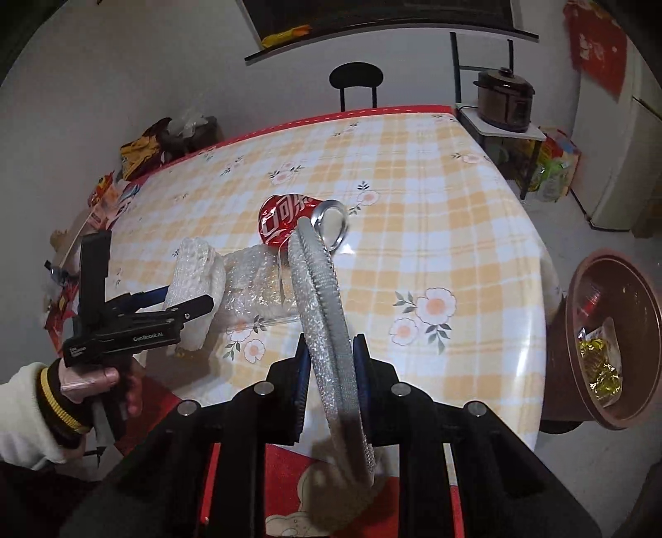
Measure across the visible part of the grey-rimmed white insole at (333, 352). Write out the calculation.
Actual size ≈ 1.7 cm
Edges: (310, 359), (353, 348)
Size in pixels = √((353 - 310)² + (359 - 348)²) = 44 px
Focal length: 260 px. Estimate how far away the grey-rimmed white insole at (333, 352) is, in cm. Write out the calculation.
Distance from the camera = focal length · actual size / size in pixels = 260 · 1.7 / 44 = 10.0 cm
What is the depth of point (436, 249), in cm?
25.6
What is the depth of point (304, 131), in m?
0.514
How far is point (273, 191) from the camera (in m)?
0.409
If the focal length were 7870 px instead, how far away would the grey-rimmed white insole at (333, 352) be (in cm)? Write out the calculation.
Distance from the camera = focal length · actual size / size in pixels = 7870 · 1.7 / 44 = 304.1 cm
